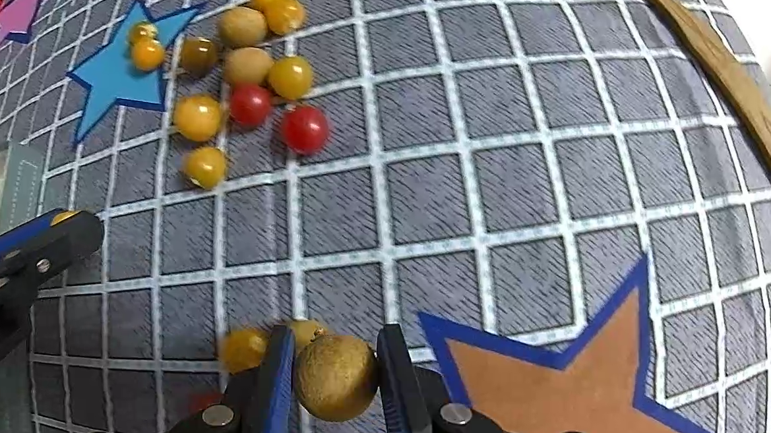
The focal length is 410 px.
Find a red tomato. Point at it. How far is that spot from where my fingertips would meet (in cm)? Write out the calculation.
Where the fingertips would meet: pixel (338, 347), depth ~ 12.9 cm
Red tomato: pixel (305, 126), depth ~ 17.1 cm
Ahead = object depth - fingertip depth = 17.1 - 12.9 = 4.2 cm
Right of the fingertips ~ -1.4 cm
Down from the fingertips ~ -8.4 cm
Straight-line distance = sqrt(ahead**2 + right**2 + down**2) = sqrt(4.2**2 + (-1.4)**2 + (-8.4)**2) = 9.5 cm
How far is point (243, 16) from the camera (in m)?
0.19
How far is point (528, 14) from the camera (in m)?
0.17
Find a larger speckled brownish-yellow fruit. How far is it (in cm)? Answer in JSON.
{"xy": [334, 383], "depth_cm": 10.3}
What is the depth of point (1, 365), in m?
0.18
